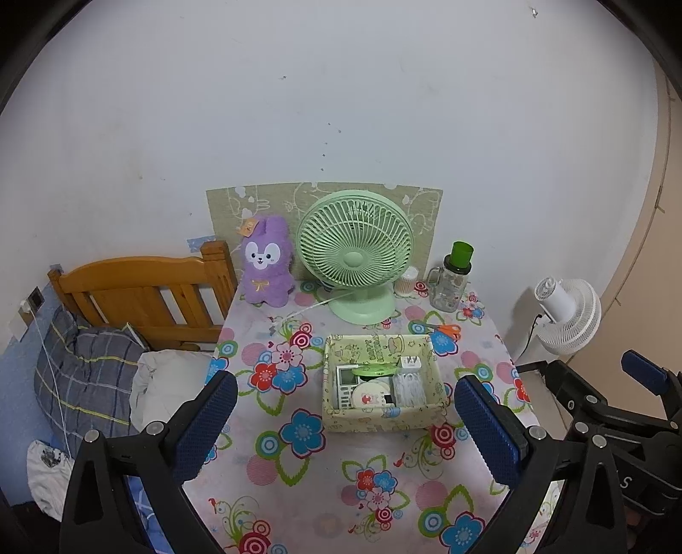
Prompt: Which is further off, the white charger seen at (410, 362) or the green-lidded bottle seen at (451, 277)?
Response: green-lidded bottle

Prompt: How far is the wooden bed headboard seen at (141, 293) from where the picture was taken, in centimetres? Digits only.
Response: 70.1

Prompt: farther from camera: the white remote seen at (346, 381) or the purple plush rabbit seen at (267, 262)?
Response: purple plush rabbit

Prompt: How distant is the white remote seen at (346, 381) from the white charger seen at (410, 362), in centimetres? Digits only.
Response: 12.7

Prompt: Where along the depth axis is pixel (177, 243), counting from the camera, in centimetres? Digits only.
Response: 63.7

